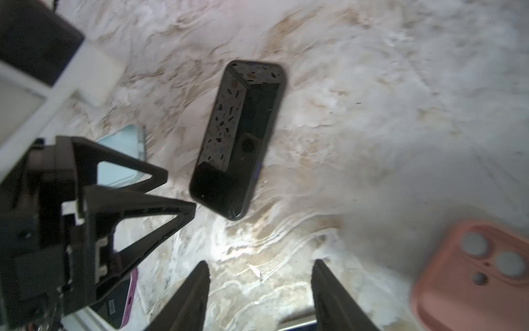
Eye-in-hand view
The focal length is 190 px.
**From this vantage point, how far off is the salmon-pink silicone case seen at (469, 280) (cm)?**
11.3 cm.

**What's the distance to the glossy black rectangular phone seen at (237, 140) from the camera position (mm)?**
189 mm.

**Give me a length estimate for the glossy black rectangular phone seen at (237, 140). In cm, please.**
15.2 cm.

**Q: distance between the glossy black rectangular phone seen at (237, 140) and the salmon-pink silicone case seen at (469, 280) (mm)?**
191 mm.

